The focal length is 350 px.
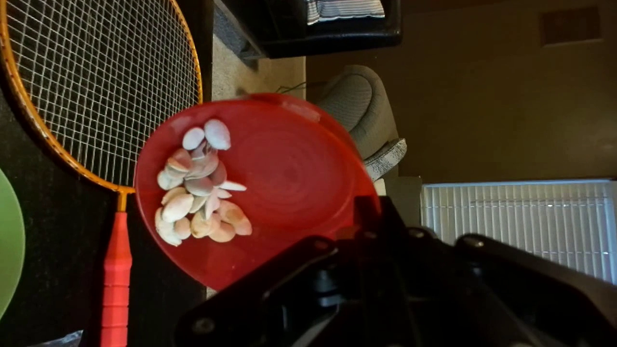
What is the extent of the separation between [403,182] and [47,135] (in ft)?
6.99

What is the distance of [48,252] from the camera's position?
1.032 ft

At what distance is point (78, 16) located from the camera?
1.150ft

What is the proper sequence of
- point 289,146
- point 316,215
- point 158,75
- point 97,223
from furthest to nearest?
point 158,75 > point 97,223 > point 316,215 > point 289,146

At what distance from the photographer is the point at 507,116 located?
235.2 cm

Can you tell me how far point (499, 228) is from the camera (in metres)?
2.37

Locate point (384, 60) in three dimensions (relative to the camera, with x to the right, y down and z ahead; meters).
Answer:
(0.524, -0.824, 2.532)

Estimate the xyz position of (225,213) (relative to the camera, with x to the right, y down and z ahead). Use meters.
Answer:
(-0.049, 0.022, 0.202)

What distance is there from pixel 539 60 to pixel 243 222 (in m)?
2.72

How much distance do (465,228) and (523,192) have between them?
1.448ft

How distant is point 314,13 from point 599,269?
2320mm

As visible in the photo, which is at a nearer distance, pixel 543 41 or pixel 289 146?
pixel 289 146

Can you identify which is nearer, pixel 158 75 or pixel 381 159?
pixel 158 75

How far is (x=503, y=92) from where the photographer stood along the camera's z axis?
235.8 centimetres

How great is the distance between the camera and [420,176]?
2348 millimetres

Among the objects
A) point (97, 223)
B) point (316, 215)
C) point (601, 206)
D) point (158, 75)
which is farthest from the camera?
point (601, 206)

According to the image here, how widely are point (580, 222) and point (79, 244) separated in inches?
108.09

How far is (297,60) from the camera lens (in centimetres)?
262.7

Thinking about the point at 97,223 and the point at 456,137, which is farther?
the point at 456,137

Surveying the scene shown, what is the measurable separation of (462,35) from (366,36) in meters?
1.21

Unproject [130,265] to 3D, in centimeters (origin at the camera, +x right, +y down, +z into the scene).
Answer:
(-19.3, 9.6, 37.9)

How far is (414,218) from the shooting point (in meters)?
2.22

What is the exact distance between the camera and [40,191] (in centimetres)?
31.0
